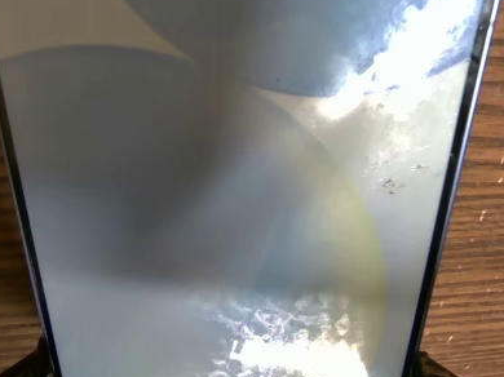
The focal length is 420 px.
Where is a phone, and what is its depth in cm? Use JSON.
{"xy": [237, 122], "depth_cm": 6.9}
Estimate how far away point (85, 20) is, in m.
0.062
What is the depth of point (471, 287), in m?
0.120
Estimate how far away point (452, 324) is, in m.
0.127
